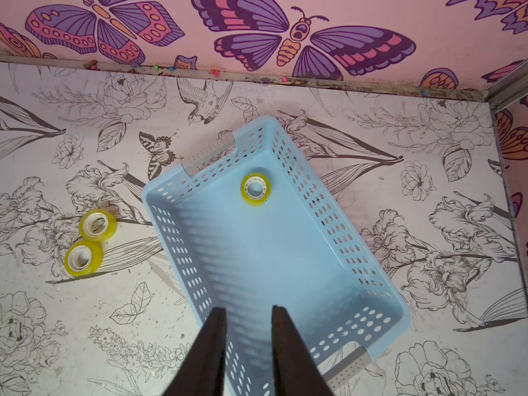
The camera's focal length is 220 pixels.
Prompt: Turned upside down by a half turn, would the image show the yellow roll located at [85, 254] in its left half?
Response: No

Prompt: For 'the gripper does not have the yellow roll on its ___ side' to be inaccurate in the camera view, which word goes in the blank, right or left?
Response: Left

